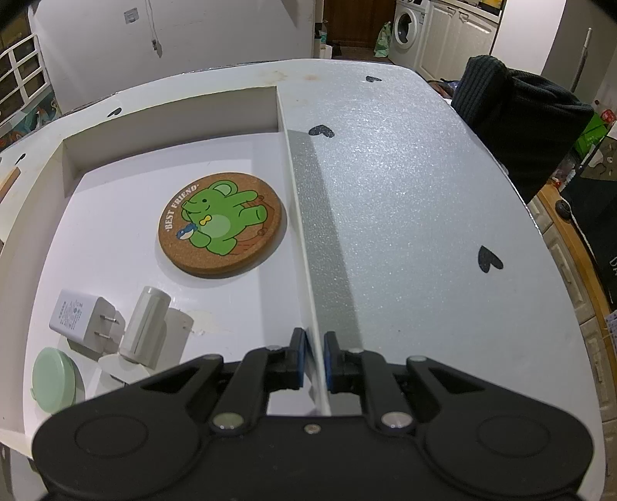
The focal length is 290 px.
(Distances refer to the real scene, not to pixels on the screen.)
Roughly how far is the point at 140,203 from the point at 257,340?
17.3 cm

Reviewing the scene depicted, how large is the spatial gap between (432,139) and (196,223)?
0.273m

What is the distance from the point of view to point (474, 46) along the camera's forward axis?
119.5 centimetres

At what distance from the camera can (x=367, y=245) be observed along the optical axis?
212mm

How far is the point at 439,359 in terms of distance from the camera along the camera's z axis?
0.552 feet

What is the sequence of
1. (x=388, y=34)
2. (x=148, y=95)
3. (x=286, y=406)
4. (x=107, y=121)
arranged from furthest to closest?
(x=388, y=34) → (x=148, y=95) → (x=107, y=121) → (x=286, y=406)

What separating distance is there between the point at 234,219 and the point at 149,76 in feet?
3.625

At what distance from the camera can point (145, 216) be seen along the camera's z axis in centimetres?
21.9

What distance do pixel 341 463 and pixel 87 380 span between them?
19.9cm

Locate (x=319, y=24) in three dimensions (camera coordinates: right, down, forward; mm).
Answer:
(16, -914, 789)

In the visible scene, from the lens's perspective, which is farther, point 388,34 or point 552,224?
point 388,34

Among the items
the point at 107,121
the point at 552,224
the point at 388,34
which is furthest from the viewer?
the point at 388,34

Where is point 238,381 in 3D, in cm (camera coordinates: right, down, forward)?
(-2.0, 3.0, 6.9)

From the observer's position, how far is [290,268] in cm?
19.7

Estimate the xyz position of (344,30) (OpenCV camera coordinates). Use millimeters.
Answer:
(302, -2469, 2225)

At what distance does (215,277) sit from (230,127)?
0.592 ft

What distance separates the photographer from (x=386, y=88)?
1.194 feet

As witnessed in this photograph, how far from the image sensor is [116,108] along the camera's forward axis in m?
0.344

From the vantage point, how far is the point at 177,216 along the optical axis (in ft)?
0.678

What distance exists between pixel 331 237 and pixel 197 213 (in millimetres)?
106

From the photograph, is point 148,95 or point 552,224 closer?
point 148,95

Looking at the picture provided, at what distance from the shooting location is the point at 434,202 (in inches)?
9.44

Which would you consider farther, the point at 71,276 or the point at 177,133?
the point at 177,133
